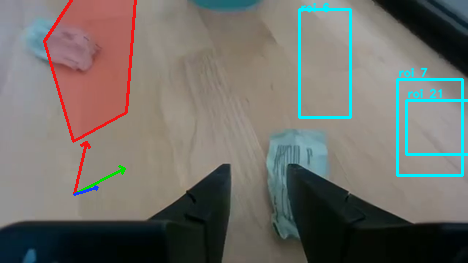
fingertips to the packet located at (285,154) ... right 2 cm, up 0 cm, forward 2 cm
